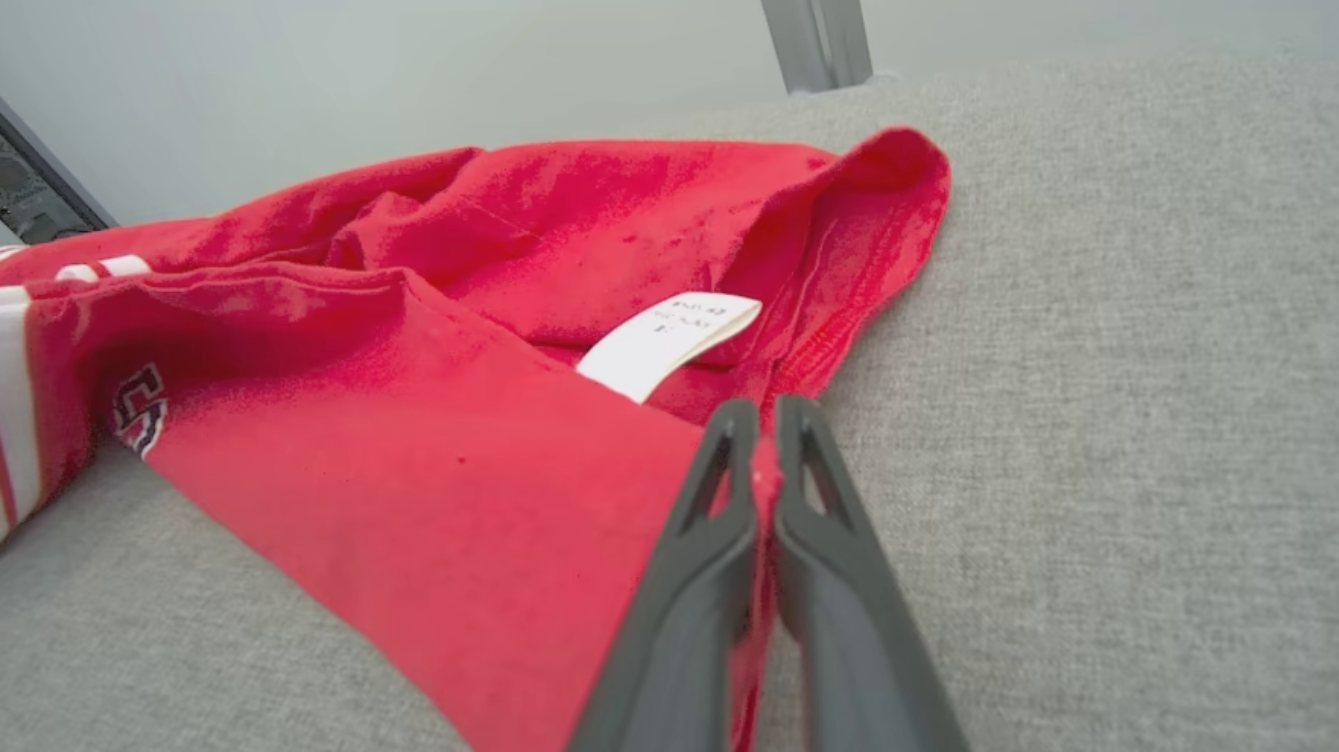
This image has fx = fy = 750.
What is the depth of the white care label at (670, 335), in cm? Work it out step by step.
Physical span: about 3.4 cm
Opposite edges: (604, 384), (728, 294)
Span in pixels = sqrt((728 - 604)^2 + (384 - 294)^2) = 153 px
Depth = focal length * physical span / span in pixels = 750 * 3.4 / 153 = 16.7 cm
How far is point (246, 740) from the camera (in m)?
0.158
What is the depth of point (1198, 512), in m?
0.131
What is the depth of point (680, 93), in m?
0.680
